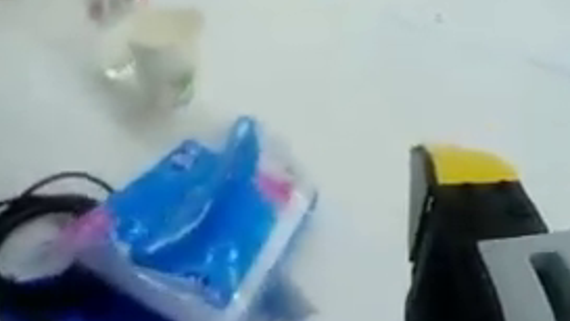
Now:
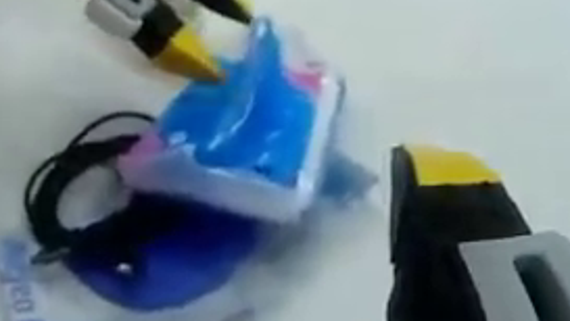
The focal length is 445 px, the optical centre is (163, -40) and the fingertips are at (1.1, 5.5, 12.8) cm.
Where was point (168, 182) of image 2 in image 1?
[102, 268]
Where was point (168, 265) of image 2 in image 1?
out of view
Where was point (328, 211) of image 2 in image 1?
out of view
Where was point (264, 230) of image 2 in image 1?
out of view
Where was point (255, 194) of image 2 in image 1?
[182, 306]
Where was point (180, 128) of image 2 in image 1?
[132, 213]
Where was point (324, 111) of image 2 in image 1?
[284, 227]
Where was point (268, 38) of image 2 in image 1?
[248, 138]
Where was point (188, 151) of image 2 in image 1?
[124, 250]
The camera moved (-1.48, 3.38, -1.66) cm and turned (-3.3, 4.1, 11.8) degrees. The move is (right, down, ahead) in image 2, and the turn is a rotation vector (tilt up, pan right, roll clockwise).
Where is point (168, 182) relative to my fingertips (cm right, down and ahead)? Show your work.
Same point in image 1: (102, 268)
Lens distortion: too large to triangulate
Estimated depth ≈ 20.1 cm
Right of the camera ≈ 0.2 cm
Down from the camera ≈ 11.1 cm
Offset = (right, down, depth) - fingertips = (0.2, 11.1, 20.1) - (1.1, 5.5, 12.8) = (-0.9, 5.6, 7.3) cm
Between the fingers? no
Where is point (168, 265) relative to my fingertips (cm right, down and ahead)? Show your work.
Same point in image 1: out of view, so can't triangulate
Estimated depth ≈ 18.7 cm
Right of the camera ≈ 0.2 cm
Down from the camera ≈ 15.6 cm
Offset = (right, down, depth) - fingertips = (0.2, 15.6, 18.7) - (1.1, 5.5, 12.8) = (-0.9, 10.1, 5.9) cm
Between the fingers? no
